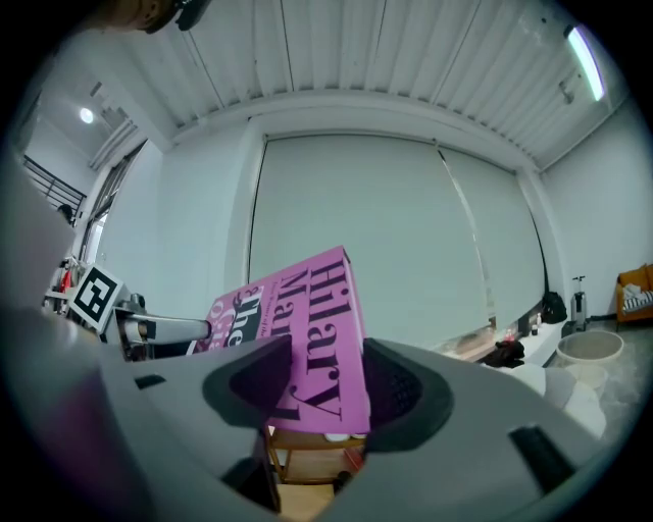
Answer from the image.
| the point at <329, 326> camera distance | 10.2 centimetres |
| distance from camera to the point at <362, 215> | 99.7 centimetres |
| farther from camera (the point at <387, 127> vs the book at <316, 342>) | the point at <387, 127> |
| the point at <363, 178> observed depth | 107.0 centimetres |
